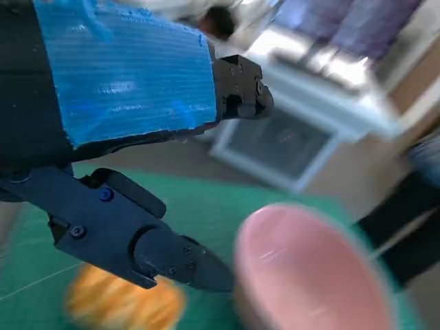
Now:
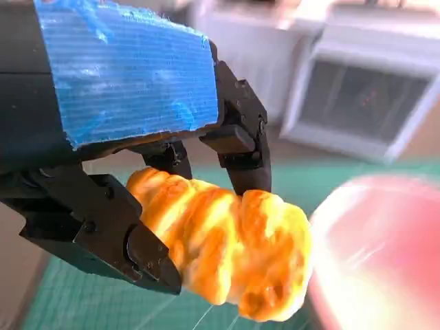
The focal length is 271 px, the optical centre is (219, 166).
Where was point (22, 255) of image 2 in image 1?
out of view
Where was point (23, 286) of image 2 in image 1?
out of view
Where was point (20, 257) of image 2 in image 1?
out of view
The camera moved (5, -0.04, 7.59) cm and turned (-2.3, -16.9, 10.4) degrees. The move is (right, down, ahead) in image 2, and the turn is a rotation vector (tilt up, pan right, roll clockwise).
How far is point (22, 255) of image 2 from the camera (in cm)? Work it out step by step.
In image 1: out of view, so can't triangulate
Depth ≈ 28.6 cm
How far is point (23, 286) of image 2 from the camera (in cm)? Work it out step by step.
In image 1: out of view, so can't triangulate
Depth ≈ 26.3 cm
